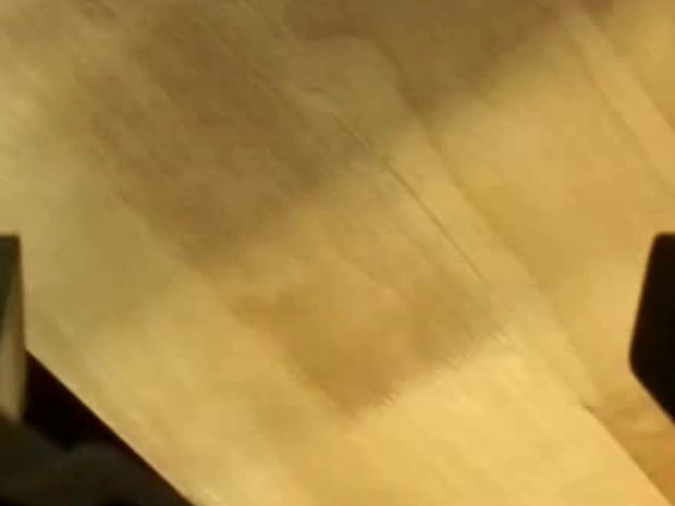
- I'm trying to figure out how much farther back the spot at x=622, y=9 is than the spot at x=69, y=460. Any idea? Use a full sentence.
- The spot at x=622, y=9 is farther from the camera than the spot at x=69, y=460 by 266 millimeters.
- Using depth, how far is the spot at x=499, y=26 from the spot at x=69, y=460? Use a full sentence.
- As the crow flies, the spot at x=499, y=26 to the spot at x=69, y=460 is 289 millimeters.
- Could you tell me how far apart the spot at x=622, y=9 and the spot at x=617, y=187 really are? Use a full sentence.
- The distance separating the spot at x=622, y=9 and the spot at x=617, y=187 is roughly 61 millimeters.
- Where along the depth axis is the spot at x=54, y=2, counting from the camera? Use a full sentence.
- From the lens, the spot at x=54, y=2 is about 347 millimeters away.
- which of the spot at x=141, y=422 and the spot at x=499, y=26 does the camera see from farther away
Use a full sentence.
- Between the spot at x=141, y=422 and the spot at x=499, y=26, the more distant from the lens is the spot at x=141, y=422.
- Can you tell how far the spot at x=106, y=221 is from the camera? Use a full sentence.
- The spot at x=106, y=221 sits 389 millimeters from the camera.
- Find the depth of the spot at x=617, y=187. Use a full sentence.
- Along the camera's viewing axis, the spot at x=617, y=187 is 389 millimeters out.
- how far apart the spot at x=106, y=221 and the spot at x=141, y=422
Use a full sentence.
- The distance from the spot at x=106, y=221 to the spot at x=141, y=422 is 90 millimeters.
